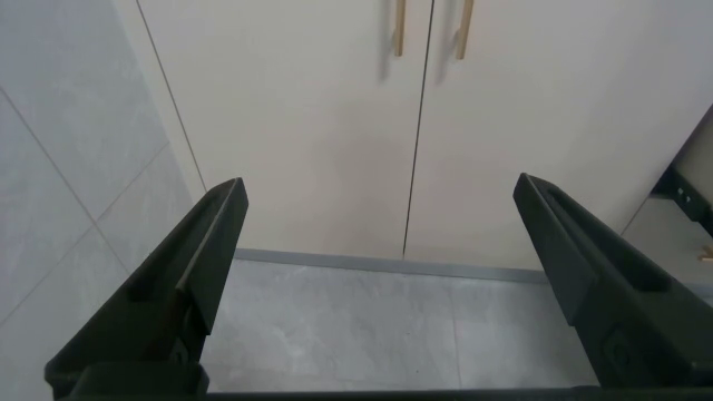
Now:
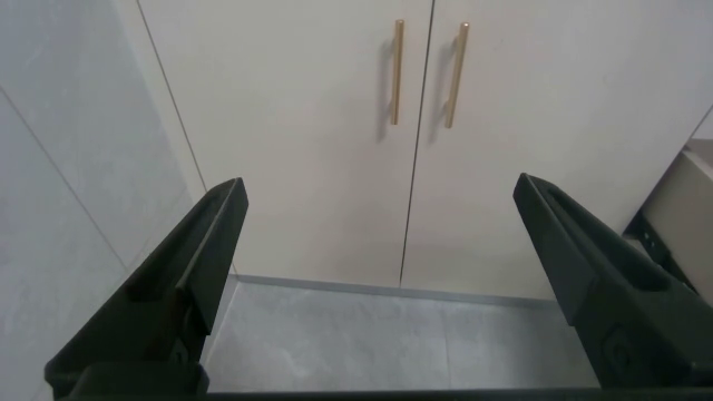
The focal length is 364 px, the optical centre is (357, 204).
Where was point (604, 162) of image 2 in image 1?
[633, 104]
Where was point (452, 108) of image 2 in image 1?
[465, 35]
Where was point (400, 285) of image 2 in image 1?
[403, 258]
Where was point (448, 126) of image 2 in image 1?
[460, 57]
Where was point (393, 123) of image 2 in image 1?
[398, 54]
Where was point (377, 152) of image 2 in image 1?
[378, 95]
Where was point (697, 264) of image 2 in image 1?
out of view
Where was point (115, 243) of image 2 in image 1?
[81, 191]
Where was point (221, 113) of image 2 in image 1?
[203, 48]
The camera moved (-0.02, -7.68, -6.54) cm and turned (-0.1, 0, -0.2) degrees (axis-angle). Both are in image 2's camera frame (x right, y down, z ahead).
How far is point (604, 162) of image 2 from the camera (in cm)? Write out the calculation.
Same point in image 1: (633, 104)
Lens distortion: small
With the camera's turn undone = (633, 104) rotated by (0.1, 0, 0.2) degrees = (633, 104)
Shift in y = 104 - 162 = -58 px
Pixels from centre = 104 - 204 = -100 px
Depth = (focal length * move down - pixels from centre * move ahead) / shift = (364 * (-7.68) - (-100) * (-6.54)) / (-58) = (-2795.52 - 654) / (-58) = -3449.52 / (-58) = 59.5 cm
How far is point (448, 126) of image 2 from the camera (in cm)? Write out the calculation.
Same point in image 1: (460, 57)
Lens distortion: small
With the camera's turn undone = (460, 57) rotated by (0.1, 0, 0.2) degrees = (461, 57)
Shift in y = 57 - 126 = -69 px
Pixels from centre = 57 - 204 = -147 px
Depth = (focal length * move down - pixels from centre * move ahead) / shift = (364 * (-7.68) - (-147) * (-6.54)) / (-69) = (-2795.52 - 961.38) / (-69) = -3756.9 / (-69) = 54.4 cm
